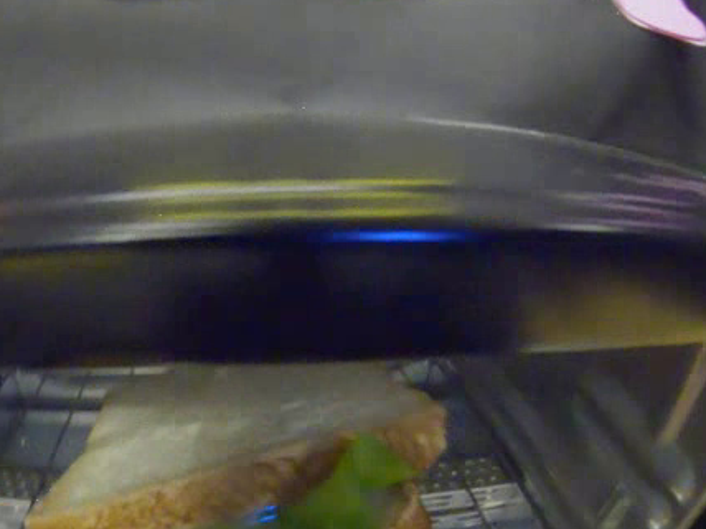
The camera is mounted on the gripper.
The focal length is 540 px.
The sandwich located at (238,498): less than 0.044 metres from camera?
no
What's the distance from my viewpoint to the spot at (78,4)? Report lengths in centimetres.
41.2 centimetres
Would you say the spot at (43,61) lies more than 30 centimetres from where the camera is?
yes
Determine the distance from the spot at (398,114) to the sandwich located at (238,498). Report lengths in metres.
0.482 metres
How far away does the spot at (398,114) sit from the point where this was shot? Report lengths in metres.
0.515 metres
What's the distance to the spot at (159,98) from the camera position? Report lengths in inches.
18.1 inches
